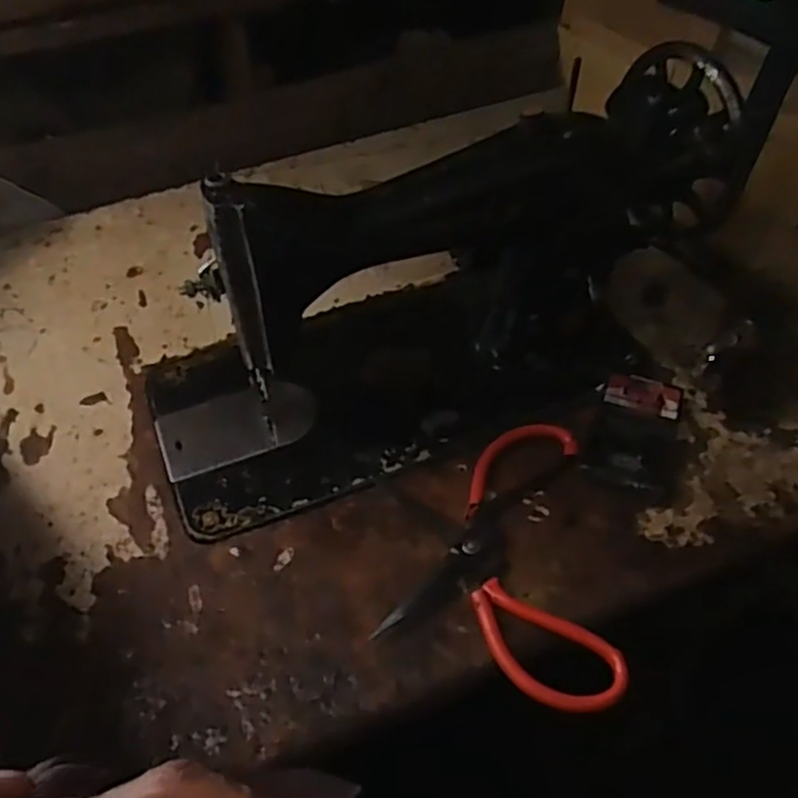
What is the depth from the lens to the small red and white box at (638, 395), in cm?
54.1
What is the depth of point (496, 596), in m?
0.462
